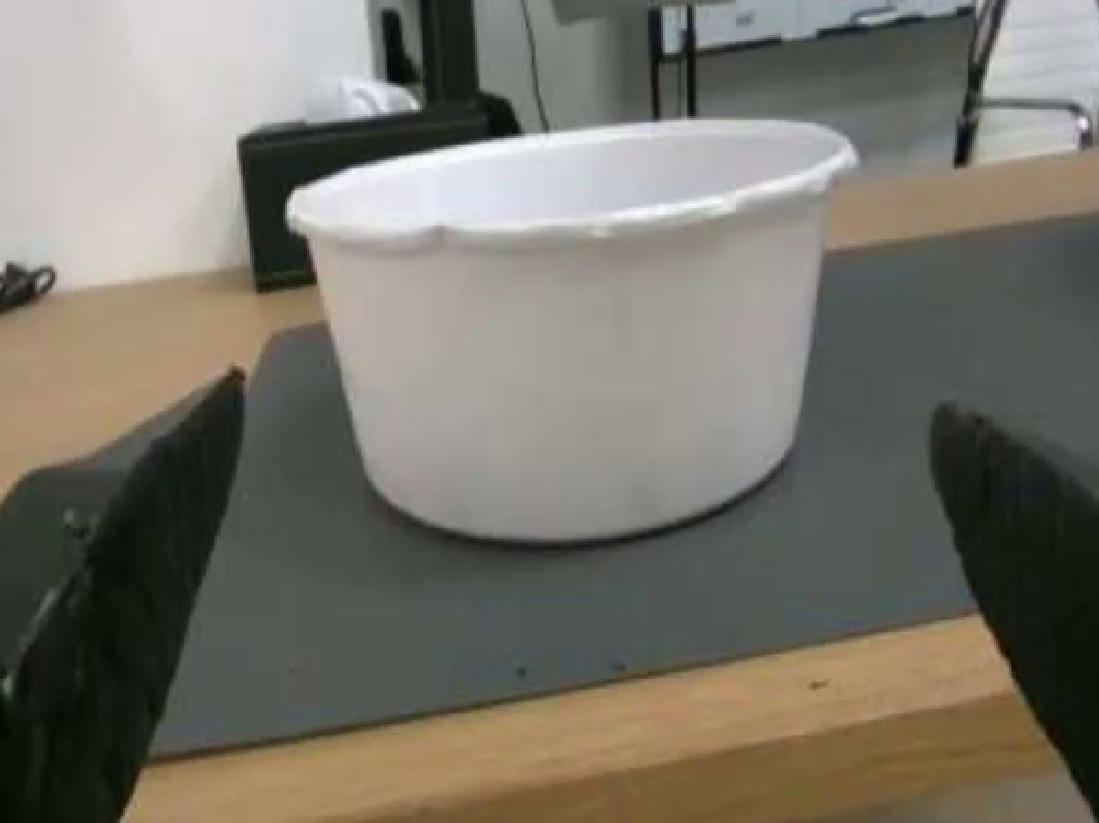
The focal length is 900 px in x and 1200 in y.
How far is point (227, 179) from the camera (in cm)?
83.4
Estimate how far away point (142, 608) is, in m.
0.099
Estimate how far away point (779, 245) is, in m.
0.305
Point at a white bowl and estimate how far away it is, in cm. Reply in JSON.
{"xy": [573, 317], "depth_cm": 28.5}
